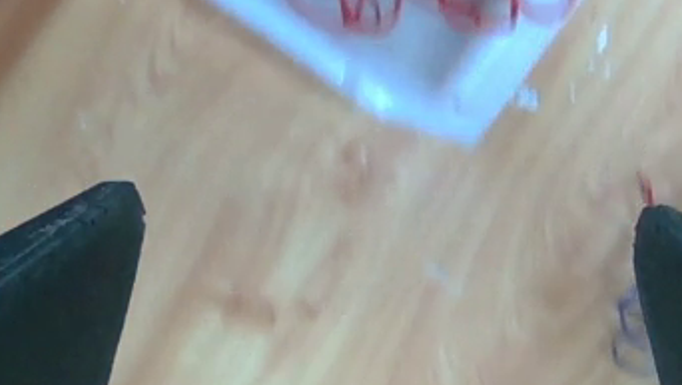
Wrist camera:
Prompt: Out of the surface at (x=369, y=90) and the surface at (x=230, y=248), which one is the farther away?
Response: The surface at (x=230, y=248) is further away.

Prompt: What depth does the camera see the surface at (x=132, y=330) at (mm)?
Response: It's 441 mm away.

Prompt: Distance of the surface at (x=60, y=144) relative to the surface at (x=132, y=330) (mm)?
Response: About 98 mm, straight-line.

Prompt: how far the surface at (x=248, y=344) from the surface at (x=162, y=380)
In mm, please.
Response: Around 49 mm, point to point.

